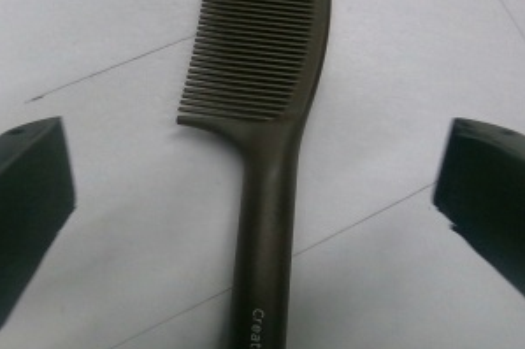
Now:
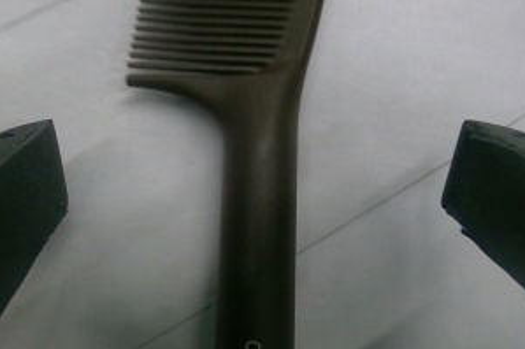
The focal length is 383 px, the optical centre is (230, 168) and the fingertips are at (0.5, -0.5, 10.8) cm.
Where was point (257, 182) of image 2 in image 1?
[267, 199]
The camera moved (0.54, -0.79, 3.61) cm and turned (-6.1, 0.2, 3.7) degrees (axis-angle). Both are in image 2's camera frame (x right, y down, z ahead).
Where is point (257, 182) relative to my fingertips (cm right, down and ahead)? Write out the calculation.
Match in image 1: (267, 199)
Lens distortion: small
Without the rotation = (267, 199) rotated by (6.1, -0.2, -3.7) degrees = (266, 156)
Shift in y = 156 − 182 = -26 px
Pixels from centre = 156 − 168 = -12 px
Depth = (focal length × move down − pixels from centre × move ahead) / shift = (383 × (-0.79) − (-12) × 3.61) / (-26) = (-302.57 − (-43.32)) / (-26) = -259.25 / (-26) = 10.0 cm
Right of the camera = (x − centre x) × depth / focal length = (257 − 230) × 10.0 / 383 = 0.7 cm
Down from the camera = (y − centre y) × depth / focal length = (182 − 168) × 10.0 / 383 = 0.4 cm
From the fingertips = (right, down, depth) − fingertips = (0.7, 0.4, 10.0) − (0.5, -0.5, 10.8) = (0.2, 0.9, -0.8) cm
Between the fingers? yes
